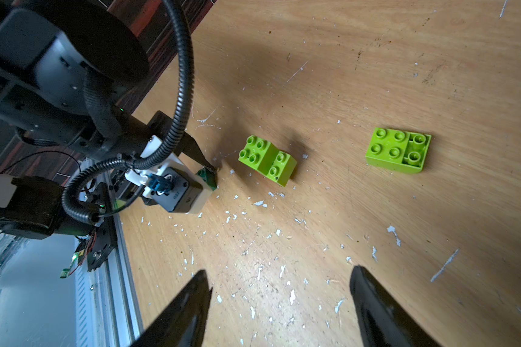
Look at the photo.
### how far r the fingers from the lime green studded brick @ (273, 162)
0.141 m.

